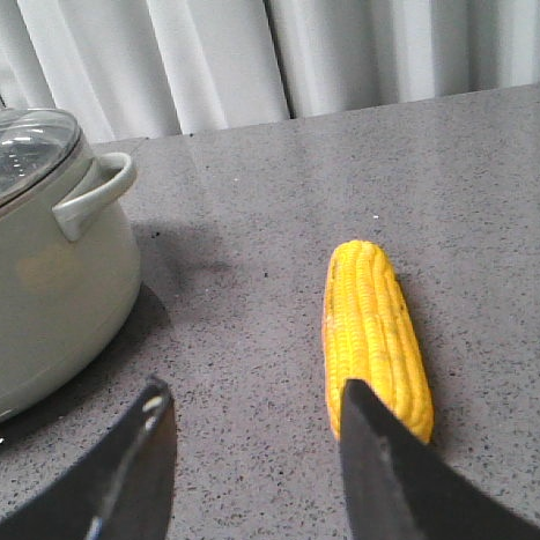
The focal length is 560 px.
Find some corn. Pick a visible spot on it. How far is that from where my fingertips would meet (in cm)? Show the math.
Where the fingertips would meet: at (257, 419), depth ~ 11.7 cm
Corn: at (369, 340), depth ~ 28.7 cm
Ahead = object depth - fingertip depth = 28.7 - 11.7 = 17.0 cm
Right of the fingertips ~ 5.8 cm
Down from the fingertips ~ 0.6 cm
Total distance = sqrt(ahead**2 + right**2 + down**2) = sqrt(17.0**2 + 5.8**2 + 0.6**2) = 18.0 cm
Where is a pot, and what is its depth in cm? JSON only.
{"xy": [9, 254], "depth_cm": 32.1}
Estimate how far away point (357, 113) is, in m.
0.67
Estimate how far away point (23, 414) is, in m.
0.38
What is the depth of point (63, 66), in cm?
75.3
